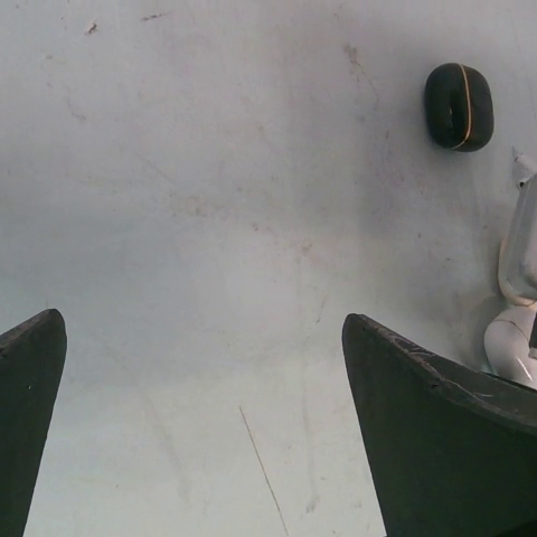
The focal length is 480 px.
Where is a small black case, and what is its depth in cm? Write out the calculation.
Pixel: (460, 111)
Endpoints: (456, 63), (461, 151)
Apparent size = √((461 − 456)² + (151 − 63)²) = 88 px
Actual size ≈ 5.2 cm
Depth = focal length × actual size / apparent size = 480 × 5.2 / 88 = 28.4 cm
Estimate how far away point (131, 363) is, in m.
0.20
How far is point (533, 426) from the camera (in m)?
0.07
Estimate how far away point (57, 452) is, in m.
0.19
